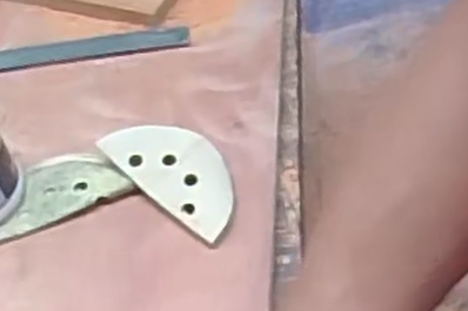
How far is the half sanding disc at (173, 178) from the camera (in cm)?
63.3
